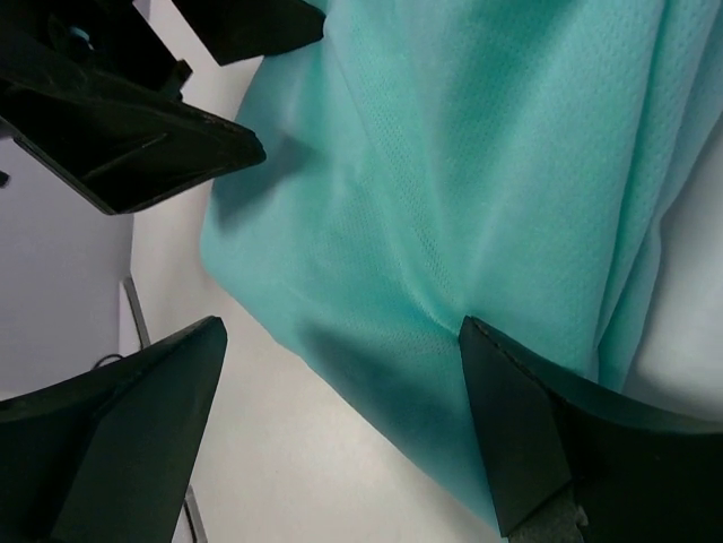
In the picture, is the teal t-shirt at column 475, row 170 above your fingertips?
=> Yes
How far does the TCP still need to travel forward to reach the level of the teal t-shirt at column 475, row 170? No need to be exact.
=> ~3 cm
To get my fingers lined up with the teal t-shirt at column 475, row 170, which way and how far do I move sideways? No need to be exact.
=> Right by 4 cm
